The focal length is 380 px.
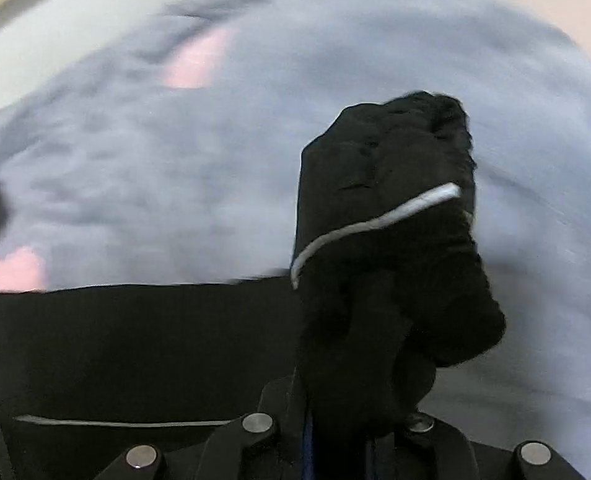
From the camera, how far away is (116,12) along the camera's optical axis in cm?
58.4

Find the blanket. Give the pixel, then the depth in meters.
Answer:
(339, 43), 0.307 meters

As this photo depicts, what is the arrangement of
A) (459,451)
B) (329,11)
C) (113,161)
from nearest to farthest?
(459,451), (329,11), (113,161)

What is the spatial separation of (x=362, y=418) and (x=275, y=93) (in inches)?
12.78

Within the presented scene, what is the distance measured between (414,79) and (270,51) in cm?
16.6

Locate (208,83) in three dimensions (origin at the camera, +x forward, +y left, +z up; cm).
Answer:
(41.7, 10.5, 18.3)

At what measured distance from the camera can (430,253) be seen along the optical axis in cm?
7.2

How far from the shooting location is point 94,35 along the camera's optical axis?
1.968 ft

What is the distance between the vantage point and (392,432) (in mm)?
75

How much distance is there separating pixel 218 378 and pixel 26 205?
1.375 feet

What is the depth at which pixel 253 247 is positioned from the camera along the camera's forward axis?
1.078ft

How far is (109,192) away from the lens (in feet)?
1.389

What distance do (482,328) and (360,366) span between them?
1.09 inches

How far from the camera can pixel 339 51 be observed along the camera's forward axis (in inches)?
12.06

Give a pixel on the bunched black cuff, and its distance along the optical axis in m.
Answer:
(395, 235), 0.073 m

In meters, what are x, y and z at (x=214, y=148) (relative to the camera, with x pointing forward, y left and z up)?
(0.388, 0.085, 0.095)

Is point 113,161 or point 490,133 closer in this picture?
point 490,133

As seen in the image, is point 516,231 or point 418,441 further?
point 516,231

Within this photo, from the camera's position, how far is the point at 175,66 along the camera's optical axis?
0.482 meters
